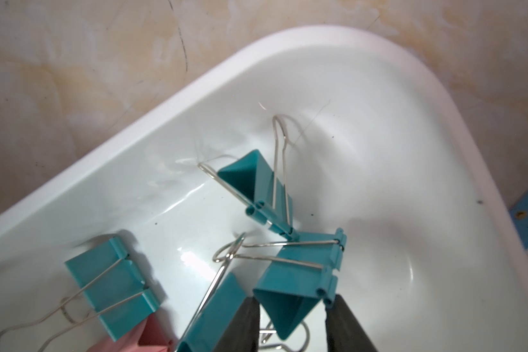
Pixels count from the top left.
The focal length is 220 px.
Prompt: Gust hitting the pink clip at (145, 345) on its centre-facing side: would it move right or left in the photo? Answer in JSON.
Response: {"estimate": "left"}

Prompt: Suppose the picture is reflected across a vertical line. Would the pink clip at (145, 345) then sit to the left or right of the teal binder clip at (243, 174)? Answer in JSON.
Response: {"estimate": "right"}

